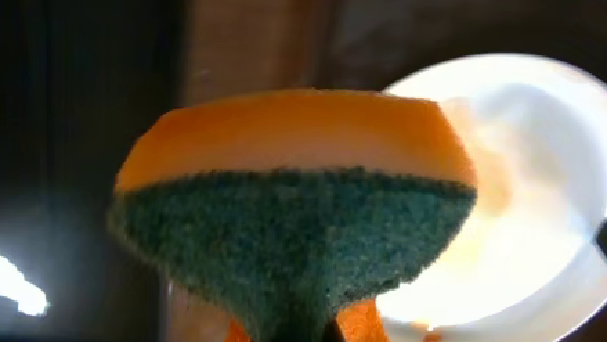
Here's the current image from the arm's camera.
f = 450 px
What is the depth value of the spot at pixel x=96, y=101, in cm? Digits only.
23.4
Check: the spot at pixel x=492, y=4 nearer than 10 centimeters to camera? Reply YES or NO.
NO
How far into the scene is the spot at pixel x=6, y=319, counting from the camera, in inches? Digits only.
11.0
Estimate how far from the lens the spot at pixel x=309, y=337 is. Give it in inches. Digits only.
3.1
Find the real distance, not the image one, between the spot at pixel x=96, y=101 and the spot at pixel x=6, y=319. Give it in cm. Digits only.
15.9
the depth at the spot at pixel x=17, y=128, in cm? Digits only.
23.8
